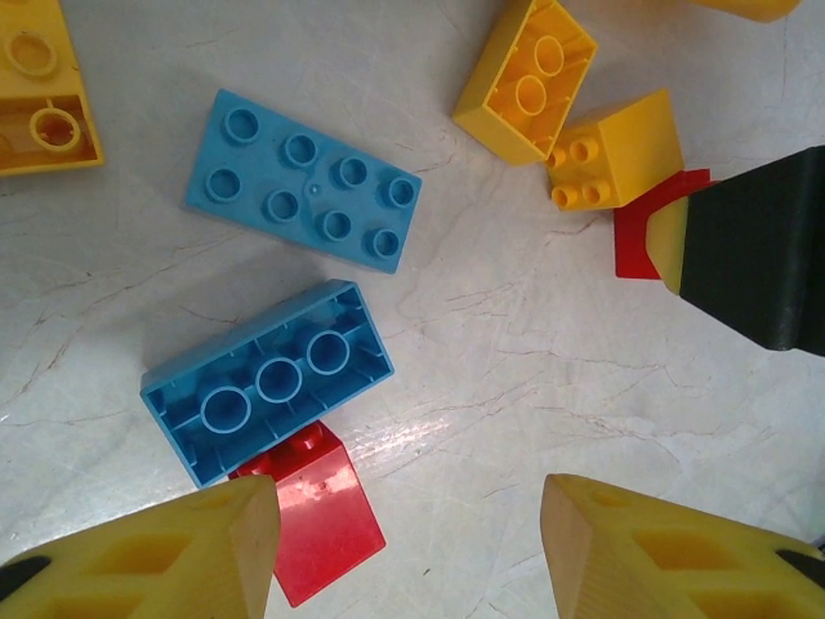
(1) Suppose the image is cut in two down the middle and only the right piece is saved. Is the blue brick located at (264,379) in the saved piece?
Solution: No.
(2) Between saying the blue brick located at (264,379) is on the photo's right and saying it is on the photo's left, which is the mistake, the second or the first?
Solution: The first.
